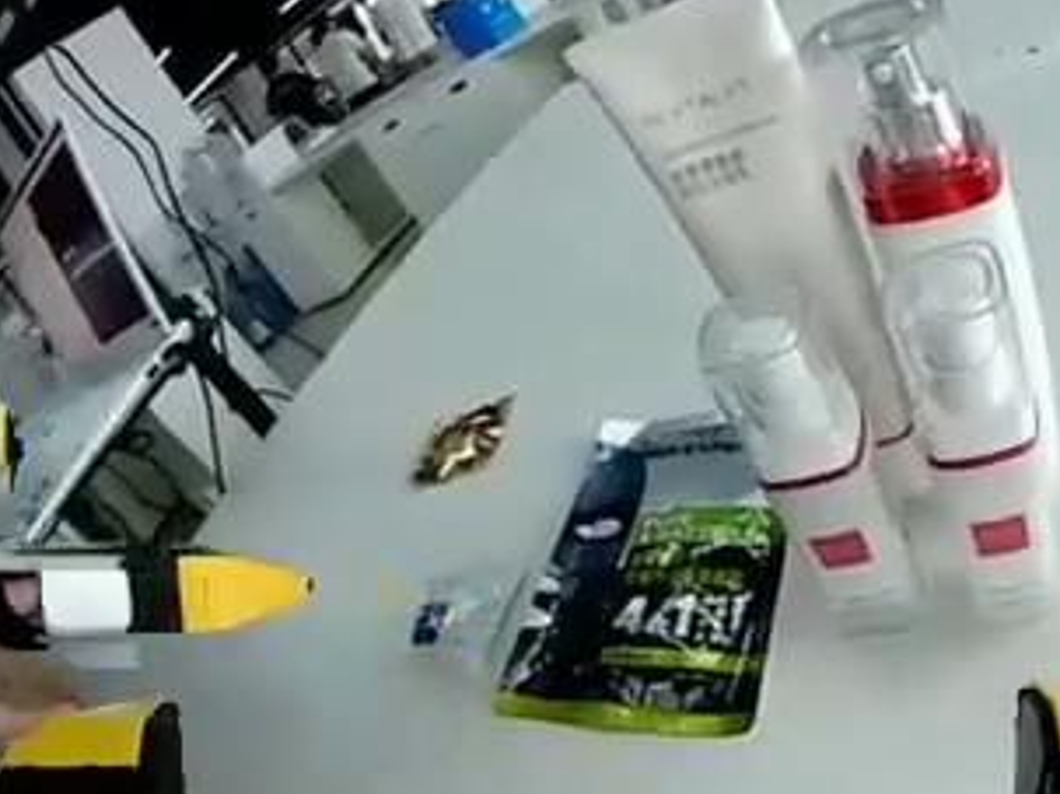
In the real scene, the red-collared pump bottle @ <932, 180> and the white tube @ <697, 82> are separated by 2.6 in, point to point.
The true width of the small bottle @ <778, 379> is 1.1 in.
